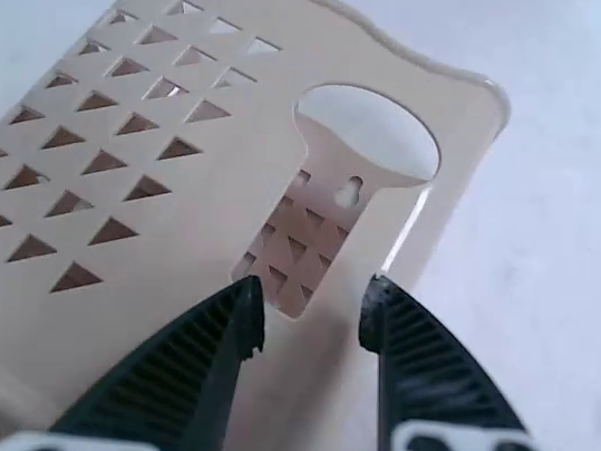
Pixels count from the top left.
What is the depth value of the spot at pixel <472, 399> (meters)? 0.090
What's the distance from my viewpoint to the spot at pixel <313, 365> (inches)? 5.8
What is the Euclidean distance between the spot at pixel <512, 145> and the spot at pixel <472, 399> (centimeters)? 20.0
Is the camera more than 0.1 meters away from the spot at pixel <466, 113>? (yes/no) Yes.
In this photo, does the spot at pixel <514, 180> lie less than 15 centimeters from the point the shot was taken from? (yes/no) No.
